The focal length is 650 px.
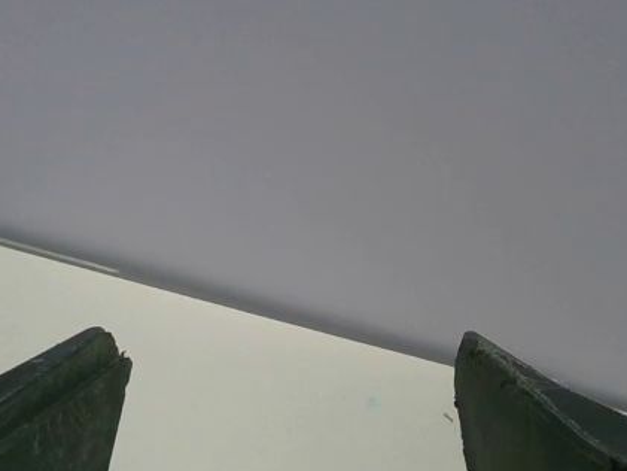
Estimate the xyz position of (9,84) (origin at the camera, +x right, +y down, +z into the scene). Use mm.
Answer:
(-255, -126, 544)

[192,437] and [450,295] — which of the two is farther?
[450,295]

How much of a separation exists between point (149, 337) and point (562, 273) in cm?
40.5

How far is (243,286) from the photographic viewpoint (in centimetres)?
67.5

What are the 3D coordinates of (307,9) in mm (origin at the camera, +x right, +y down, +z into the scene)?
(-5, -166, 485)

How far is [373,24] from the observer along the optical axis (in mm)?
489

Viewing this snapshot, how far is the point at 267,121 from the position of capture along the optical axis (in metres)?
0.549

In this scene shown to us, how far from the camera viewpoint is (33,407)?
0.330 ft

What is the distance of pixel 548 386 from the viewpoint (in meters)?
0.104

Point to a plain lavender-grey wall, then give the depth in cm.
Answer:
(413, 99), 52.5 cm

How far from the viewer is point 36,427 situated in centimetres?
10.1

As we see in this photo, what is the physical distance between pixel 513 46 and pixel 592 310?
1.016 feet

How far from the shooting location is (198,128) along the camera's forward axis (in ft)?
1.831

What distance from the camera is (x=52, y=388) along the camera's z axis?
0.354 feet

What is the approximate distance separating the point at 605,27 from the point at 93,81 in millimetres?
399

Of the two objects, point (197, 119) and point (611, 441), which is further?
point (197, 119)

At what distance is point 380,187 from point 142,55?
0.229 m

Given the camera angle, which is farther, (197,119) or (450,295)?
(450,295)
